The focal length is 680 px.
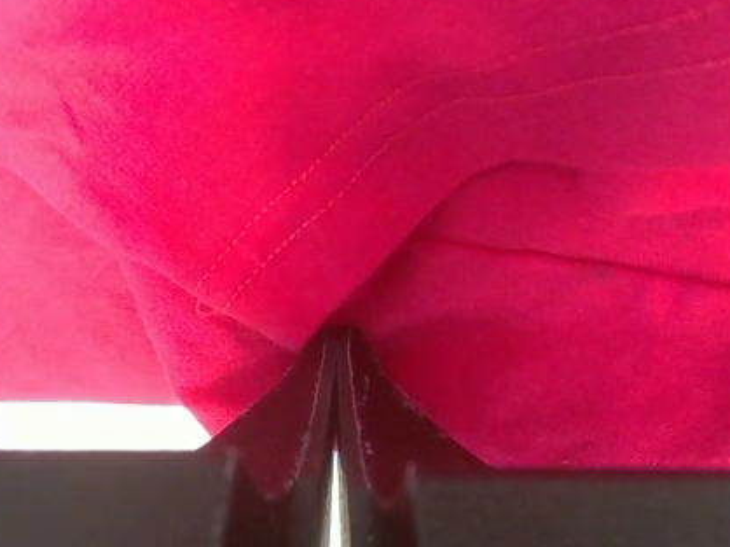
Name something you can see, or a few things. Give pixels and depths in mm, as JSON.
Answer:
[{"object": "red t-shirt", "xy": [355, 184], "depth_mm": 139}]

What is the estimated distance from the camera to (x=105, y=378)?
0.179 metres

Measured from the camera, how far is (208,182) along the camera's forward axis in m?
0.136

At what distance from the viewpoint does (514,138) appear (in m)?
0.138

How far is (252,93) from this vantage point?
131 millimetres

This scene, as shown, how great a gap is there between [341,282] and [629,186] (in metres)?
0.062

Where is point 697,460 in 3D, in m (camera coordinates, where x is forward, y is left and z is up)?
(0.145, -0.069, -0.039)

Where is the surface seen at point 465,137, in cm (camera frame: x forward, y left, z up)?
(13.9, -2.0, 2.8)

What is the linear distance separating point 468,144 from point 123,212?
0.235 feet

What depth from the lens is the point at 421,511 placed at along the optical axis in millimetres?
33

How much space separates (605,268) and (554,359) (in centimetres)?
2.2

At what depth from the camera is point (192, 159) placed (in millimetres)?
134

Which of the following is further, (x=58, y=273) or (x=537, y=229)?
(x=58, y=273)

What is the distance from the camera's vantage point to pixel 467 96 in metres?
0.137

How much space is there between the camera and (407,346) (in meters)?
0.150

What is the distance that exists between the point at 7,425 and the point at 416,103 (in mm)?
156

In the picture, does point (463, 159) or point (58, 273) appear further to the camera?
point (58, 273)

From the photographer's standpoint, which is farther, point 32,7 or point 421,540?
point 32,7
